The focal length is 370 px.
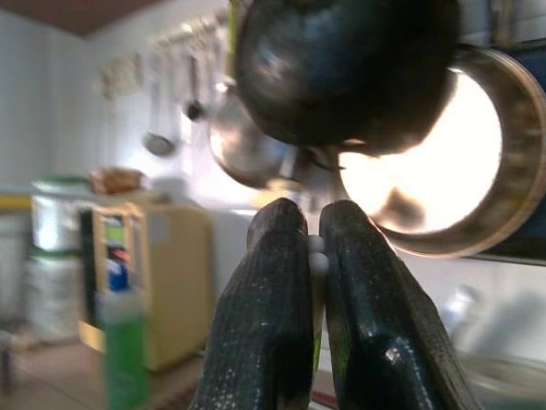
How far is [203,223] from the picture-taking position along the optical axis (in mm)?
720

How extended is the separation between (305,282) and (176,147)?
2.559ft

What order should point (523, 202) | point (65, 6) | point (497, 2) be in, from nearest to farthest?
point (523, 202)
point (497, 2)
point (65, 6)

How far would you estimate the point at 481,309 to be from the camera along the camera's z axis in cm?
49.3

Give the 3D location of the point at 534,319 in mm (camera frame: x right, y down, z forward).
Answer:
(327, 143, 462)

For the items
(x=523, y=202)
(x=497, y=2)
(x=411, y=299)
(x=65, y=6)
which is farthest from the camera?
(x=65, y=6)

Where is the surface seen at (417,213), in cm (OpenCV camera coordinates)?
(18.0, 1.0, 46.0)

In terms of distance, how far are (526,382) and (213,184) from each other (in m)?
0.577

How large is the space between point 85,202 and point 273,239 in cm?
74.7

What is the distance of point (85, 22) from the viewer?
923 millimetres

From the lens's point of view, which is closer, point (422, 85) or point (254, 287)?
point (254, 287)

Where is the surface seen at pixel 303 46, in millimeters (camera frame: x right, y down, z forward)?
(34, -172, 399)

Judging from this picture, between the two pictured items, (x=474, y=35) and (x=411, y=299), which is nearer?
(x=411, y=299)

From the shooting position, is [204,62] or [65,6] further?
[65,6]

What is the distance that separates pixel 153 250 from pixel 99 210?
0.144 m

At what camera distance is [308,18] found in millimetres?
388

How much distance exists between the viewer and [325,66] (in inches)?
15.64

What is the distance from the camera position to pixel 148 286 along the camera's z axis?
0.604 m

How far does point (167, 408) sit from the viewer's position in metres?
0.556

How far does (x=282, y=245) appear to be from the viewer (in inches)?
2.90

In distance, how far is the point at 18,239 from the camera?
0.922 meters

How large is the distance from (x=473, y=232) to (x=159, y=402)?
1.636 ft

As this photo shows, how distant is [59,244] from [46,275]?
0.220 feet
